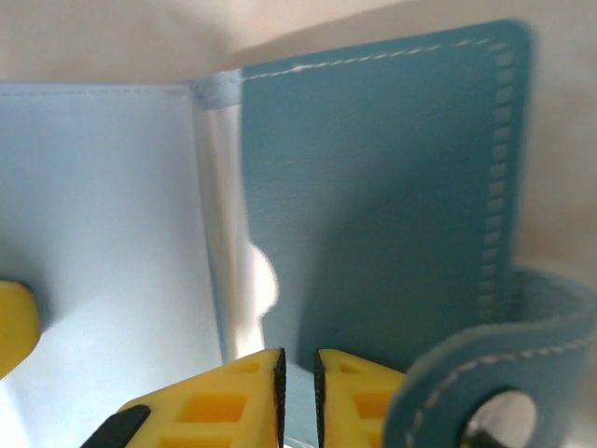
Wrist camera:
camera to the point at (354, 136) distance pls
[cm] Roughly 7.5 cm
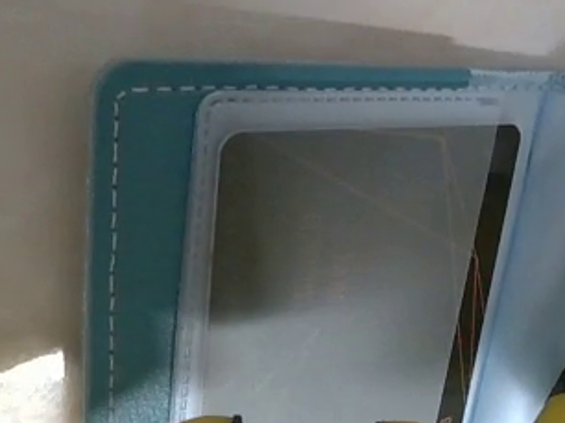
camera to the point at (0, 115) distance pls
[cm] Roughly 9.0 cm
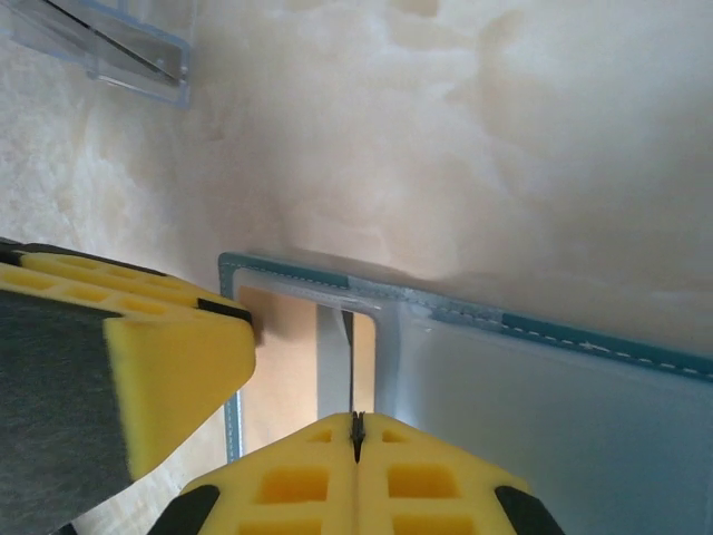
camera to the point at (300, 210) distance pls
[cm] Roughly 12.8 cm
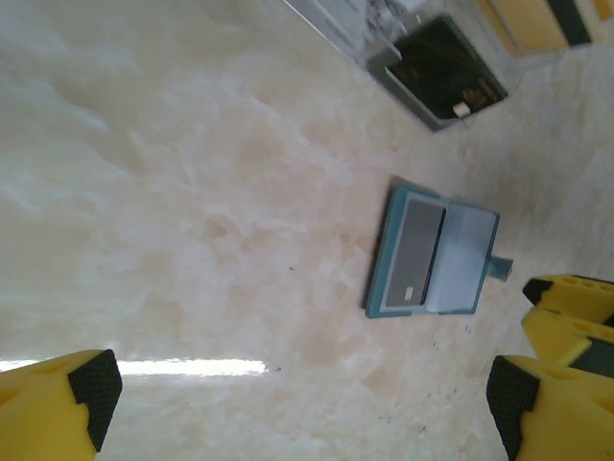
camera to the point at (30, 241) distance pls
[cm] Roughly 16.6 cm
